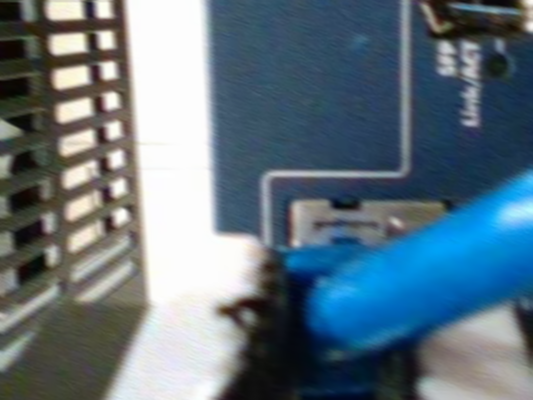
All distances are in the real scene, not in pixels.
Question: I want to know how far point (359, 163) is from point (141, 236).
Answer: 17.5 inches.

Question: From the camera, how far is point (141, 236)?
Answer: 21.7 inches.

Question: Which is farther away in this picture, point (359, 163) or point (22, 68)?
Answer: Point (22, 68).

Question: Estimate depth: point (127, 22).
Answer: 21.4 inches.

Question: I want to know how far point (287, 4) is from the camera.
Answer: 4.5 inches.

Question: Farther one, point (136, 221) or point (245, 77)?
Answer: Point (136, 221).

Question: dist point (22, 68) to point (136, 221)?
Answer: 5.8 inches.

